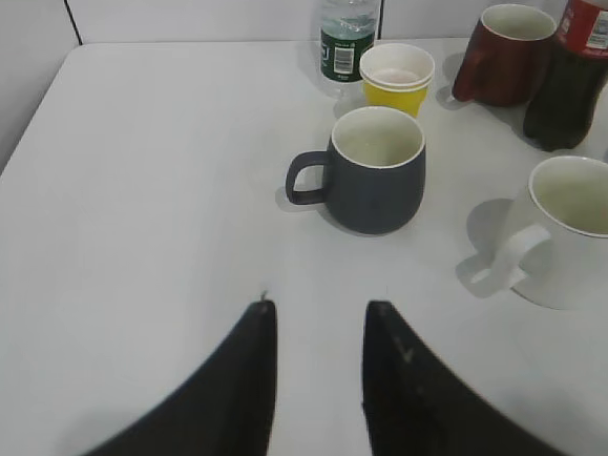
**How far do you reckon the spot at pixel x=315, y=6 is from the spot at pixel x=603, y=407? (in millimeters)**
520

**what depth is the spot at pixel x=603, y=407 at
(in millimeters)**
348

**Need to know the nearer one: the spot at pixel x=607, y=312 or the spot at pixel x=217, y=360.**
spot at pixel x=217, y=360

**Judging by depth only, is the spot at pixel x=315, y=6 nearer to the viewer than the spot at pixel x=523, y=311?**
No

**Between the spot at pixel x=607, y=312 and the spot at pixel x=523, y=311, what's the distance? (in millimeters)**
63

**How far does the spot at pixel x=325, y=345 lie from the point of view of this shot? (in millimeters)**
379

